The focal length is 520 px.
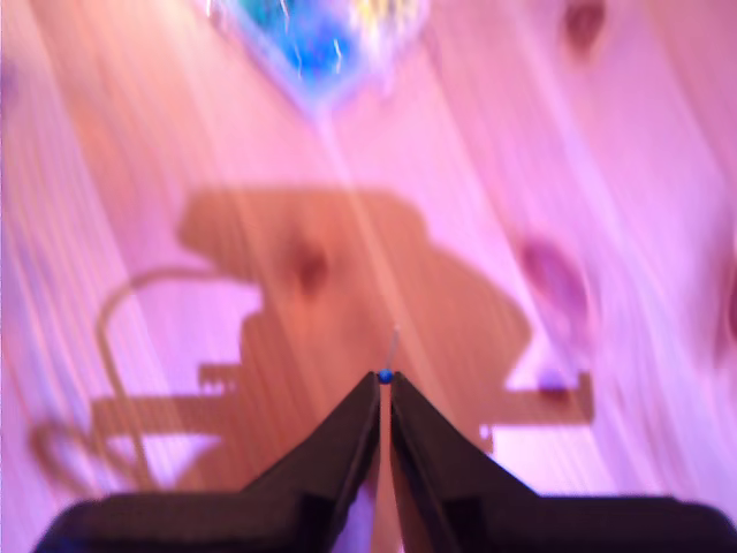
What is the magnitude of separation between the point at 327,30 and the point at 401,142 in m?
0.051

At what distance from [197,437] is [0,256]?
102mm

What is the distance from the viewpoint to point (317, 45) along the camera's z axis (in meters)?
0.204

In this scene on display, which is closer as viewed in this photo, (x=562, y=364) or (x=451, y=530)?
(x=451, y=530)

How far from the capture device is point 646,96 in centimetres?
21.6

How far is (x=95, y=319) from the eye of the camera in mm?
196

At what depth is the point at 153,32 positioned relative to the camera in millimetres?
211

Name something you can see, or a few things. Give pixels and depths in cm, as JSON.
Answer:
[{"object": "blue-headed pin", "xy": [382, 376], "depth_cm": 12.8}]

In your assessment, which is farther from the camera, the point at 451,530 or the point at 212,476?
the point at 212,476

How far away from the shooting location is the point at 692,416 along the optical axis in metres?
0.200

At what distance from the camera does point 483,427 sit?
197 mm

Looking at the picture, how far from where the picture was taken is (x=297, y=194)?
8.10 inches

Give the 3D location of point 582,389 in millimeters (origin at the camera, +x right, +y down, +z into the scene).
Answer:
(79, 42, 200)

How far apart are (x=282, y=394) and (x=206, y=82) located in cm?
12.7

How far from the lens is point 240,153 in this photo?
0.207 m

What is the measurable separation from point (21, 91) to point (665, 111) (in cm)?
26.0

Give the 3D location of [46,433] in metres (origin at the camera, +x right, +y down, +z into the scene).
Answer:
(-0.120, 0.056, 0.190)

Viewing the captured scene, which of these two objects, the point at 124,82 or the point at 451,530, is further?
the point at 124,82
